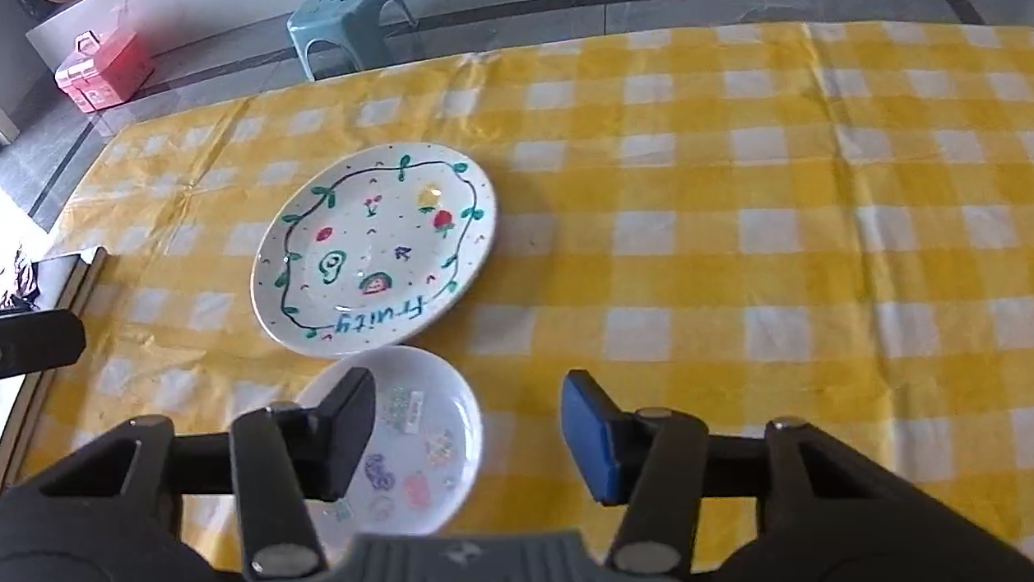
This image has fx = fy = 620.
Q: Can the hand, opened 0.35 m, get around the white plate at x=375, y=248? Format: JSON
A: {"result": true}
